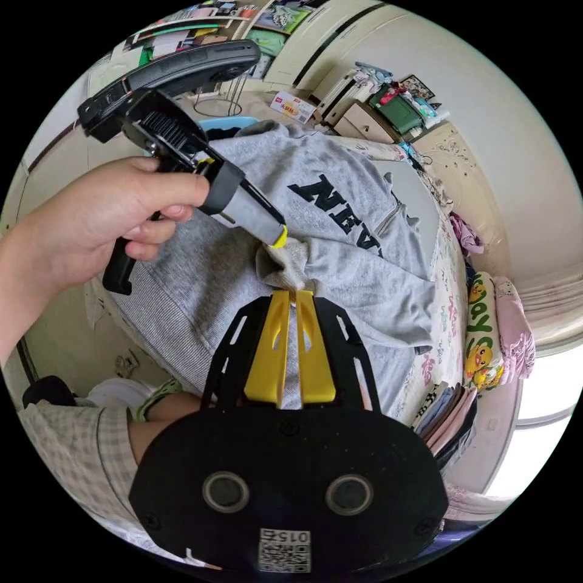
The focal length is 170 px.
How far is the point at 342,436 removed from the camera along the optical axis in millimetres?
42

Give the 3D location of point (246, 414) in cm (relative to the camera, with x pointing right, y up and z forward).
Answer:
(-1.6, -3.9, 4.8)

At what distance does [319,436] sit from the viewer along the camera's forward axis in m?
0.043

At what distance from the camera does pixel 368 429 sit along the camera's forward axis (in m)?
0.043

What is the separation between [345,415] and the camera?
0.048 metres

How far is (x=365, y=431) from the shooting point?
4.3 centimetres

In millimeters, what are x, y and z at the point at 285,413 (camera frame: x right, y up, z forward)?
(-3, -38, 49)

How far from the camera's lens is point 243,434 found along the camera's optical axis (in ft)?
0.140

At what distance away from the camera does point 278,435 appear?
4.3cm

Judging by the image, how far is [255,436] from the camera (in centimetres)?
4.2

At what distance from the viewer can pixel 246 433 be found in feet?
0.141
